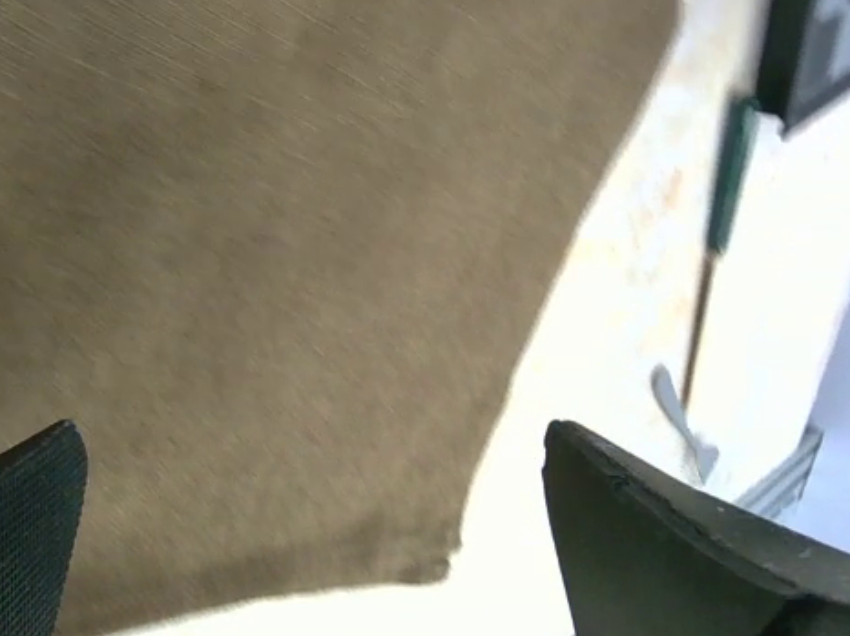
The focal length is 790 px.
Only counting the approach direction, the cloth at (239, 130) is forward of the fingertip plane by 7.9 centimeters.
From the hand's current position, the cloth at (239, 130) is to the left.
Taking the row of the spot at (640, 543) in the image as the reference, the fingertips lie above it.
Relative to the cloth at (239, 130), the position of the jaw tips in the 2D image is lower.
